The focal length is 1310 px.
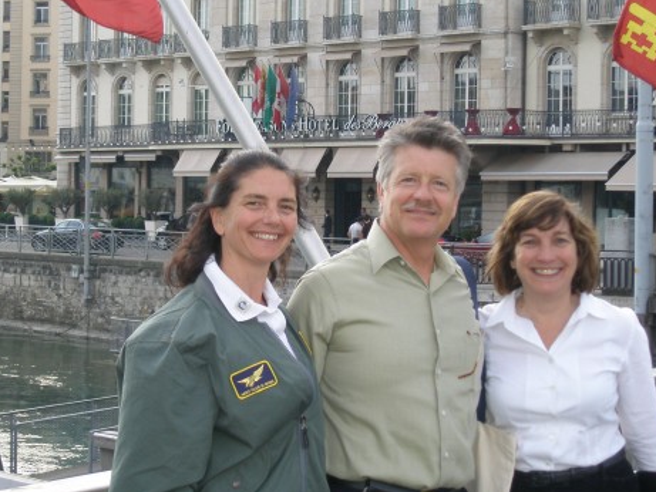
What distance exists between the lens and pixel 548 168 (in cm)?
3901

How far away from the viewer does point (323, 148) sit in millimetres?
44112

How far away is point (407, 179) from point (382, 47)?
40.3m

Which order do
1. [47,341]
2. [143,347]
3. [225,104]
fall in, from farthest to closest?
[47,341] → [225,104] → [143,347]

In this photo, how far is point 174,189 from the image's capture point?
49.0 m

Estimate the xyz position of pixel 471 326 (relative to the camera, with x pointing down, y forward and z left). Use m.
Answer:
(0.23, 3.71, -0.40)

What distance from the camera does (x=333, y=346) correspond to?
3.48 metres

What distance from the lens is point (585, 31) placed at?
39580 mm

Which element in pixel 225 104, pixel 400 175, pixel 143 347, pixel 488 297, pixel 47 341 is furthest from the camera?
pixel 47 341

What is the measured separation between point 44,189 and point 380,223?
52.7 metres

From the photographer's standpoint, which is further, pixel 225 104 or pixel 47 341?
pixel 47 341

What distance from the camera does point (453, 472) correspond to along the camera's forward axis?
11.7 ft

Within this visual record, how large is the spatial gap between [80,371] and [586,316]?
29.4 m

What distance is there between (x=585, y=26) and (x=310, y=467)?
37837 millimetres

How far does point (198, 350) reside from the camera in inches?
116

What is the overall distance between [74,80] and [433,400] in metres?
51.2

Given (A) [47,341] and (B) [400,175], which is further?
(A) [47,341]

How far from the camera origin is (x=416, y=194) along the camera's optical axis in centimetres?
365

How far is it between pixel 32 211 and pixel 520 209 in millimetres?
57428

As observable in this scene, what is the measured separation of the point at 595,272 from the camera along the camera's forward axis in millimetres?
4060

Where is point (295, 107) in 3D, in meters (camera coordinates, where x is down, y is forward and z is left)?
(-4.60, 43.21, 1.08)

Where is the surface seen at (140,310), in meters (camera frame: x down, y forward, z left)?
(1.88, 37.74, 5.44)
